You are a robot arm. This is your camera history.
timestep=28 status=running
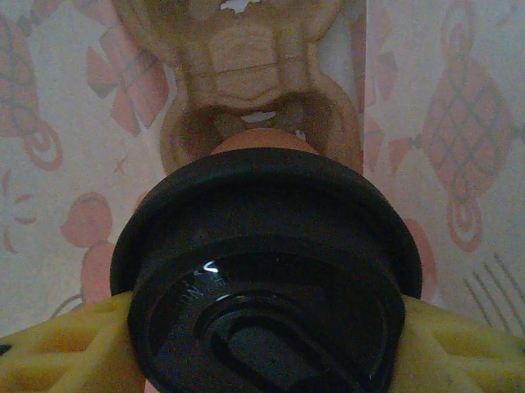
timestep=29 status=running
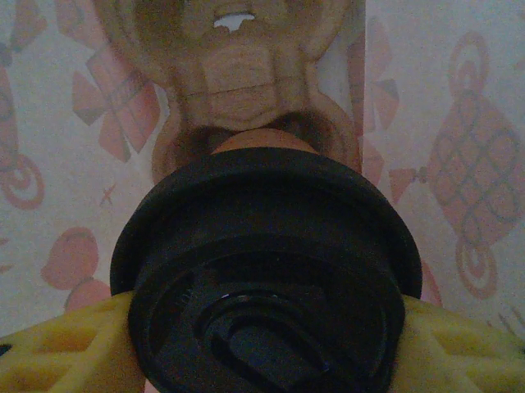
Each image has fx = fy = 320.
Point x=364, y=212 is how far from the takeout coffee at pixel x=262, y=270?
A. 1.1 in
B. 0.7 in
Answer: A.
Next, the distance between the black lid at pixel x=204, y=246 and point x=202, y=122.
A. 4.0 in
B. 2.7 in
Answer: A.
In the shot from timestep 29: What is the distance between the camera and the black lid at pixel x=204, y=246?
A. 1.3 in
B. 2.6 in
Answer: B.
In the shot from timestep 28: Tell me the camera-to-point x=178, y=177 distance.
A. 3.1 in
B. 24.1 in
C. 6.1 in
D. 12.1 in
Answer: A.
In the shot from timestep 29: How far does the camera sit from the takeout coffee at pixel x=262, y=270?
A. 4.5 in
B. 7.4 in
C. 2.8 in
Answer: C.
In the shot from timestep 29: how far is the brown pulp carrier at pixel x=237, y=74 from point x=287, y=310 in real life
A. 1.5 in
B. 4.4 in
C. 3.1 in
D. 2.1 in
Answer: B.
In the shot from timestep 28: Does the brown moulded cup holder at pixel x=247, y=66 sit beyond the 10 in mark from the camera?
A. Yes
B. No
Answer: B.
